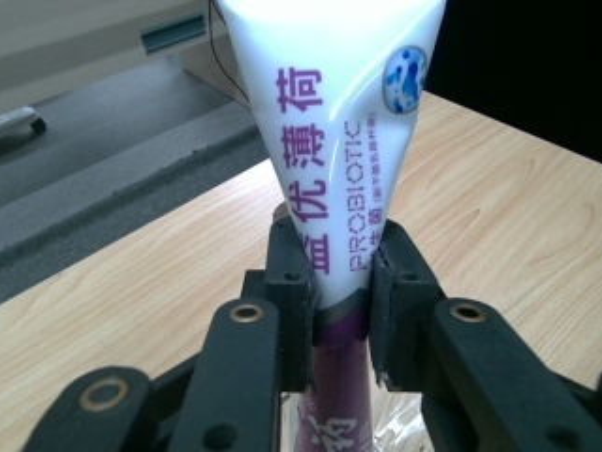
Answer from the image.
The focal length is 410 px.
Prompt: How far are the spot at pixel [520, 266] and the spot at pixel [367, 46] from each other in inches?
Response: 11 inches.

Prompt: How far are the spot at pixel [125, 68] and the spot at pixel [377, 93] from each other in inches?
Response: 53 inches.

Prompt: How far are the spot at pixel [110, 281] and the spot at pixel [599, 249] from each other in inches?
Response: 15 inches.

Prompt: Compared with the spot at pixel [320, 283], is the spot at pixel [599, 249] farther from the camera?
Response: Yes.

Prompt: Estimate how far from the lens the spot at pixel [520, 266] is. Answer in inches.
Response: 12 inches.

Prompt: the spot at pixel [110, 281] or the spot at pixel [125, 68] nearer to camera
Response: The spot at pixel [110, 281].

